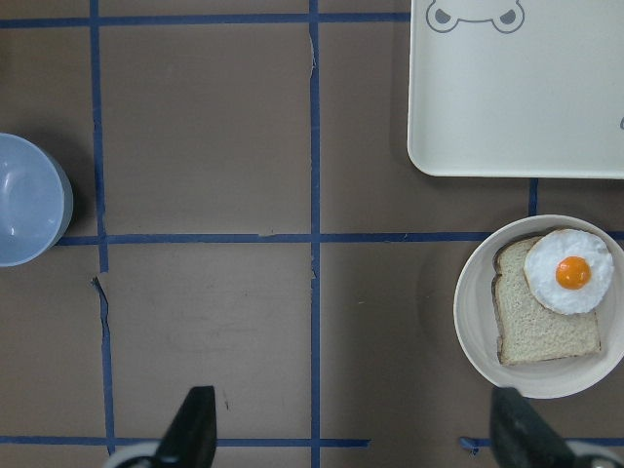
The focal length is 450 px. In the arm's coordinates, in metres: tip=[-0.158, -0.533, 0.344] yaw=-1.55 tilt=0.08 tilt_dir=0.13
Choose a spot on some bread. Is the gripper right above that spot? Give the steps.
Bread: pixel (536, 333)
Spot straight below the gripper: (331, 277)
Offset right in the image ≈ 0.220 m
Offset up in the image ≈ -0.064 m
Image right, in the arm's axes = (cos(yaw), sin(yaw)) = (cos(-1.55), sin(-1.55)) = (0.021, -1.000)
Image up, in the arm's axes = (-sin(yaw), cos(yaw)) = (1.000, 0.021)
Move = offset right × image right + offset up × image up = 0.220 × (0.021, -1.000) + (-0.064) × (1.000, 0.021) = (-0.059, -0.221) m
Target = tip + move = (-0.158, -0.533) + (-0.059, -0.221) = (-0.217, -0.754) m
Distance to move = √((-0.059)² + (-0.221)²) = 0.229 m
Lined up (within 0.02 m)? 0.229 ≥ 0.02, so no
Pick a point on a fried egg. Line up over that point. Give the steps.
Fried egg: pixel (568, 265)
Spot straight below the gripper: (331, 277)
Offset right in the image ≈ 0.247 m
Offset up in the image ≈ 0.012 m
Image right, in the arm's axes = (cos(yaw), sin(yaw)) = (cos(-1.55), sin(-1.55)) = (0.021, -1.000)
Image up, in the arm's axes = (-sin(yaw), cos(yaw)) = (1.000, 0.021)
Move = offset right × image right + offset up × image up = 0.247 × (0.021, -1.000) + 0.012 × (1.000, 0.021) = (0.017, -0.247) m
Target = tip + move = (-0.158, -0.533) + (0.017, -0.247) = (-0.141, -0.780) m
Distance to move = √(0.017² + (-0.247)²) = 0.248 m
Lined up already (within 0.02 m)? 0.248 ≥ 0.02, so no
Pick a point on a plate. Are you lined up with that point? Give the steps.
Plate: pixel (558, 377)
Spot straight below the gripper: (331, 277)
Offset right in the image ≈ 0.247 m
Offset up in the image ≈ -0.114 m
Image right, in the arm's axes = (cos(yaw), sin(yaw)) = (cos(-1.55), sin(-1.55)) = (0.021, -1.000)
Image up, in the arm's axes = (-sin(yaw), cos(yaw)) = (1.000, 0.021)
Move = offset right × image right + offset up × image up = 0.247 × (0.021, -1.000) + (-0.114) × (1.000, 0.021) = (-0.109, -0.249) m
Target = tip + move = (-0.158, -0.533) + (-0.109, -0.249) = (-0.267, -0.782) m
Distance to move = √((-0.109)² + (-0.249)²) = 0.272 m
Lined up (within 0.02 m)? 0.272 ≥ 0.02, so no
